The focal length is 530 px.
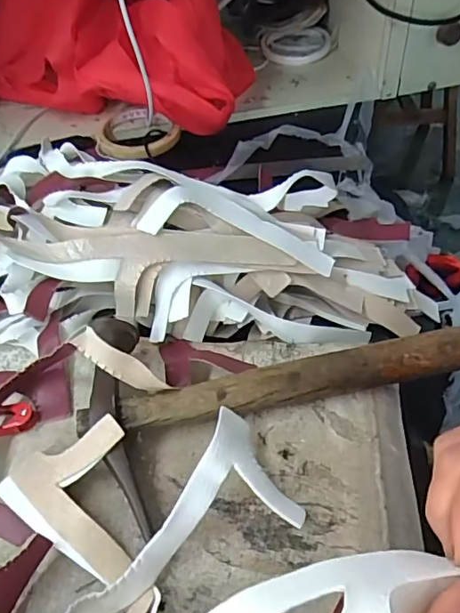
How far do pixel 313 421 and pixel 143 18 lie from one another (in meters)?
0.46

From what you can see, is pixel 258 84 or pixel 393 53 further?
pixel 258 84

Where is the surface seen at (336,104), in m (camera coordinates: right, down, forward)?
(0.126, -0.239, 0.637)

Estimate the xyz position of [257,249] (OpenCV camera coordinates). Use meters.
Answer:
(0.019, -0.040, 0.375)

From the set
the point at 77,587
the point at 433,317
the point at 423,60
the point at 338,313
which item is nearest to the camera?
the point at 77,587

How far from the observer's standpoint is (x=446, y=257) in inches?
21.43

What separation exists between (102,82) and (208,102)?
115 millimetres

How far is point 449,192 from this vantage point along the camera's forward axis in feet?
5.42

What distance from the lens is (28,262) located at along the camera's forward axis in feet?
1.14

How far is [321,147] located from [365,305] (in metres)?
0.24

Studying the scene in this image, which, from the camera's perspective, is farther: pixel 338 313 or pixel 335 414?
pixel 338 313

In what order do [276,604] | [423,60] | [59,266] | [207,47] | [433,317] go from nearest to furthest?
[276,604] → [59,266] → [433,317] → [207,47] → [423,60]

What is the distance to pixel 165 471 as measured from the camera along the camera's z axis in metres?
0.30

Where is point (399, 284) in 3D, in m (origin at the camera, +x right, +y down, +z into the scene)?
(0.132, -0.017, 0.421)

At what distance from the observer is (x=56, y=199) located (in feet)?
1.32

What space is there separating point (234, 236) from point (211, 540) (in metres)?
0.20

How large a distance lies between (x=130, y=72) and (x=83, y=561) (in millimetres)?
450

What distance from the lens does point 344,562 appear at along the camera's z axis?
0.698ft

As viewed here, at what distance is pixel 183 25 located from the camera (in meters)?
0.52

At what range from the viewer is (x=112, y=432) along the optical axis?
28.2 centimetres

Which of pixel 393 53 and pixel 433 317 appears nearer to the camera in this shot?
pixel 433 317

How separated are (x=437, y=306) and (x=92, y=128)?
41.9 cm

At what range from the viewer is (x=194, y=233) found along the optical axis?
36.8 centimetres
